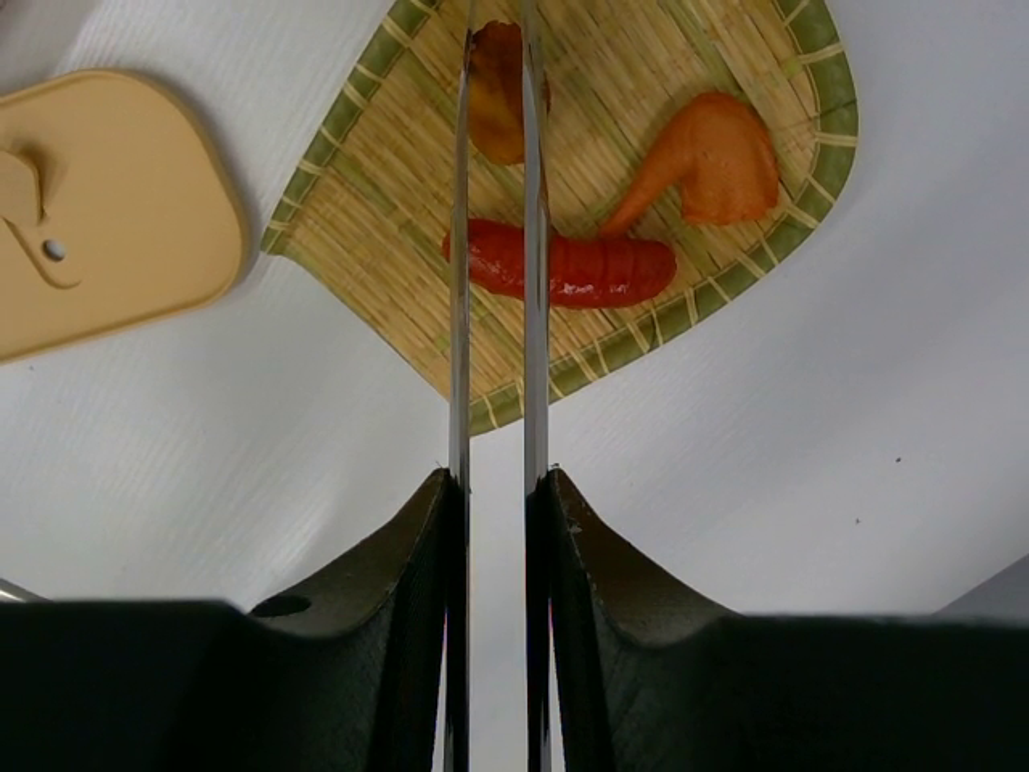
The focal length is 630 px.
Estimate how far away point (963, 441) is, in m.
0.329
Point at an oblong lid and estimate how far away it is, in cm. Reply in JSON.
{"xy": [97, 209], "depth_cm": 27.3}
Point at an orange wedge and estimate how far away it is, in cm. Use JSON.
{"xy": [708, 161], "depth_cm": 23.9}
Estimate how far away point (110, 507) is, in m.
0.358
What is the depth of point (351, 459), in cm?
33.9
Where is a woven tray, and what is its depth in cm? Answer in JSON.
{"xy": [386, 225], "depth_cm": 26.0}
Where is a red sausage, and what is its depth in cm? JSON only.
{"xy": [563, 269], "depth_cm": 25.4}
